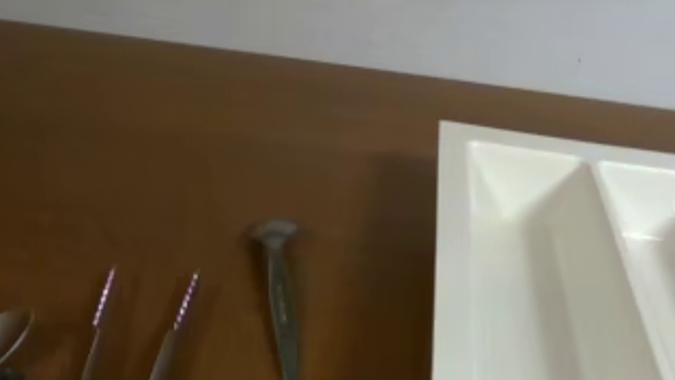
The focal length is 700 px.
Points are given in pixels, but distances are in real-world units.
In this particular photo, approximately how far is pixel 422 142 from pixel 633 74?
0.730 ft

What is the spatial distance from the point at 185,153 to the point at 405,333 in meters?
0.204

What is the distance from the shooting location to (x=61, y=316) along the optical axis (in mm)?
334

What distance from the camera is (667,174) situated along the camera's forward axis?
0.406 metres

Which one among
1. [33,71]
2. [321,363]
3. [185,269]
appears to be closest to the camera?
[321,363]

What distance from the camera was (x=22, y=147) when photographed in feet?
1.493

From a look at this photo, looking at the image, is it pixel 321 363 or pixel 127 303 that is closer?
pixel 321 363

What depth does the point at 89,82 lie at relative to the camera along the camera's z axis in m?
0.541

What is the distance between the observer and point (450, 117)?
21.52 inches

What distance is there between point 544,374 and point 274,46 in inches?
15.41

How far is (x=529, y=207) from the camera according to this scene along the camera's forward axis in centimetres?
42.5

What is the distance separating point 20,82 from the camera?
53.1 cm

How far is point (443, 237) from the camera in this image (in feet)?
1.066

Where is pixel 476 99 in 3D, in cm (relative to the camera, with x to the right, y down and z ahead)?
(11.7, -7.6, 57.9)

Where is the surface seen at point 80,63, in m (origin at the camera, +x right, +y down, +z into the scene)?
(-0.208, -0.103, 0.571)

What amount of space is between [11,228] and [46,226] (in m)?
0.017

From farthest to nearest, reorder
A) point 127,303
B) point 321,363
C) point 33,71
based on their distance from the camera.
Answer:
point 33,71 > point 127,303 > point 321,363

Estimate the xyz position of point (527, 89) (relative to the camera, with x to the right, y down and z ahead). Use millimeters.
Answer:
(169, -90, 607)

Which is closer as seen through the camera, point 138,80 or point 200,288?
point 200,288

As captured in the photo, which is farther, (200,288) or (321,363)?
(200,288)

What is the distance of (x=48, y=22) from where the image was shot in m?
0.632

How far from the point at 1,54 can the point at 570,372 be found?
1.610 ft

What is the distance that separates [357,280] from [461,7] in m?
0.303
